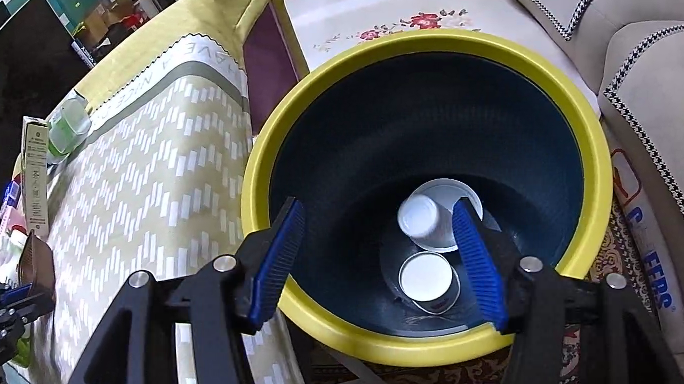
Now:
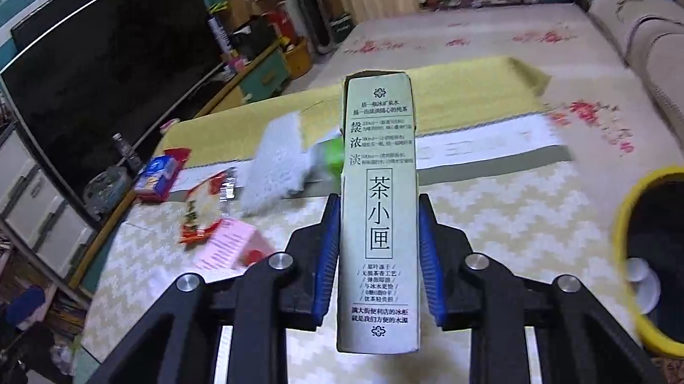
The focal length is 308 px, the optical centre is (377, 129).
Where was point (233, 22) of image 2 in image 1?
[93, 39]
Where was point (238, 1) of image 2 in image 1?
[94, 16]
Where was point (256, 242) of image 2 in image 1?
[14, 221]
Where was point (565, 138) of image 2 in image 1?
hidden
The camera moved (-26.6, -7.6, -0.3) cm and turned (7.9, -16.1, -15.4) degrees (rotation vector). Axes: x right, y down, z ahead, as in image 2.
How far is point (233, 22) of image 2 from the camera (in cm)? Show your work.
Same point in image 1: (93, 39)
Lens distortion: too large to triangulate
Depth by eye ≈ 190.2 cm
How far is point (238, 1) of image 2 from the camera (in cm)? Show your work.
Same point in image 1: (94, 16)
Lens distortion: too large to triangulate
Depth by eye ≈ 190.6 cm
